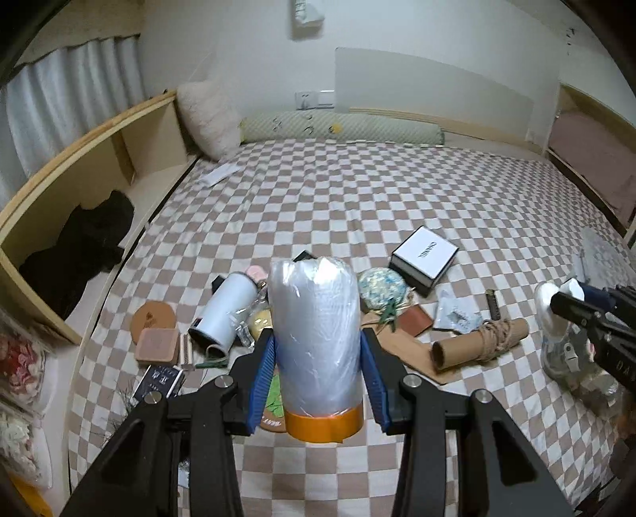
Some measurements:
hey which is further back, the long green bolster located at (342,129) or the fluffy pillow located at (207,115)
The long green bolster
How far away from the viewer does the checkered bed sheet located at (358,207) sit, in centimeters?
58.3 centimeters
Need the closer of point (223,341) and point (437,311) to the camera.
Point (223,341)
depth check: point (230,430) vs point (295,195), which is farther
Point (295,195)
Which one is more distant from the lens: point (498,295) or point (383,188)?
Point (383,188)
